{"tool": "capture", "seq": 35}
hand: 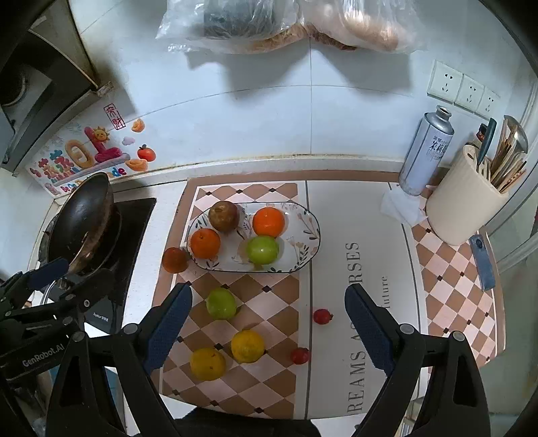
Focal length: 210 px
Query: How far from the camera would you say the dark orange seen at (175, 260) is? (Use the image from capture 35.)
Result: 394 mm
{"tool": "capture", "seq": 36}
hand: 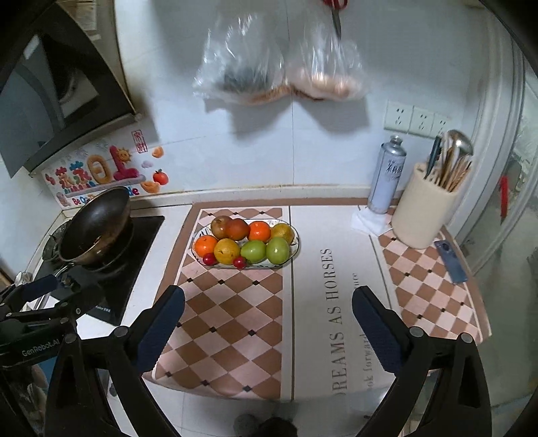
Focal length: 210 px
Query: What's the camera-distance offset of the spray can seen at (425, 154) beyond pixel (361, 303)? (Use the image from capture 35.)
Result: 254 mm
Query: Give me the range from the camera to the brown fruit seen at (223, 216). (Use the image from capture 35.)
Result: 406 mm
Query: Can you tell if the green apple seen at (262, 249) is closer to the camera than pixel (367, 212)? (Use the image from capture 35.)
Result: Yes
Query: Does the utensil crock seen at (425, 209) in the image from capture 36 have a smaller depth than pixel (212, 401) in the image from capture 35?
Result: No
